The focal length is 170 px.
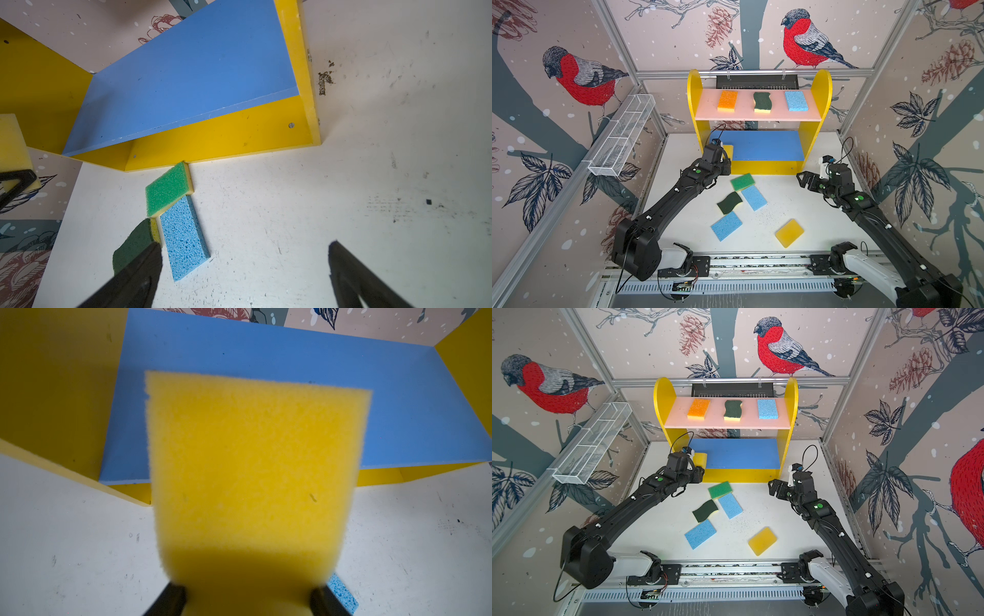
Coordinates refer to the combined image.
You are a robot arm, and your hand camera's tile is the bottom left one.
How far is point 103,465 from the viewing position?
0.468 ft

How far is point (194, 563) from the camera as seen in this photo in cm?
6.3

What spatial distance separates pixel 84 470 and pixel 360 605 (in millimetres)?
397

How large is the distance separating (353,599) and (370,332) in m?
0.588

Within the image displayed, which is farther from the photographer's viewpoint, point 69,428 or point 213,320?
point 213,320

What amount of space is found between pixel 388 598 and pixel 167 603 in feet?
1.278

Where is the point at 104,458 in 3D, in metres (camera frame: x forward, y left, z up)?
(0.145, 0.118, 0.000)

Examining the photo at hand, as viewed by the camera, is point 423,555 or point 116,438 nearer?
point 116,438

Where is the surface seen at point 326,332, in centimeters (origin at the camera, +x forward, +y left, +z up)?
(45.0, -21.3, 30.7)

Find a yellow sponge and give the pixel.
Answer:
(255, 472)

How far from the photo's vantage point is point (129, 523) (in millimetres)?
255

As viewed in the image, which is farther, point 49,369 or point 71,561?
point 71,561

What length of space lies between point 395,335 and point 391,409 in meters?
0.432

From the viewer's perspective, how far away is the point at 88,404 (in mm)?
129

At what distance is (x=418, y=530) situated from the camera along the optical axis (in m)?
0.342

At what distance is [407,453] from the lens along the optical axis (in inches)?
8.29

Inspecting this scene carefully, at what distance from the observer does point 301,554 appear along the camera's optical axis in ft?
0.214

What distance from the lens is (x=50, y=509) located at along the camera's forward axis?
0.243m
